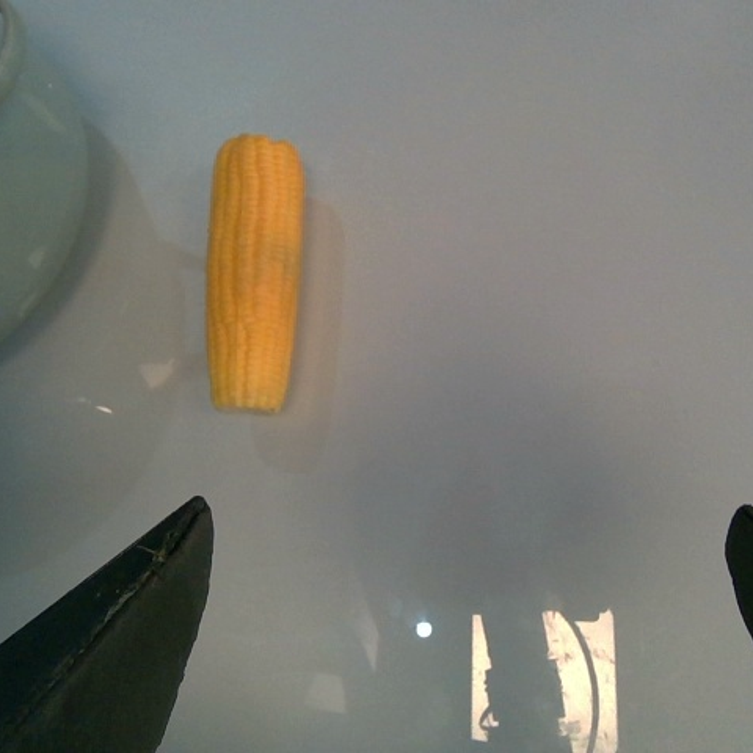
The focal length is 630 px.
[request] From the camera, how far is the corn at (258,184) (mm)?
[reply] 327
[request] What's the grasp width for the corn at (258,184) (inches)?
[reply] 1.8
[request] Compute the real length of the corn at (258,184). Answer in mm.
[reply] 146
